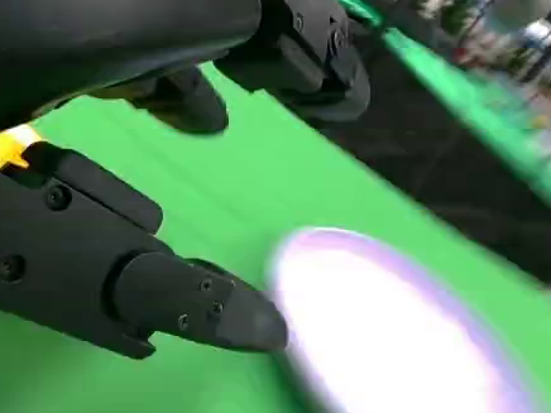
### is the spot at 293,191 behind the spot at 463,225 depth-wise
No

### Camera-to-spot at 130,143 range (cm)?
33.3

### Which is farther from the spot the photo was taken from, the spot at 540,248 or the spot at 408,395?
spot at 540,248

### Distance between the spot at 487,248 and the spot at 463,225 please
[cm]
6.3

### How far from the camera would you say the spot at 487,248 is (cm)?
97.8

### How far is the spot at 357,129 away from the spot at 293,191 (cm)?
61.4

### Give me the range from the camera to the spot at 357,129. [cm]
99.6

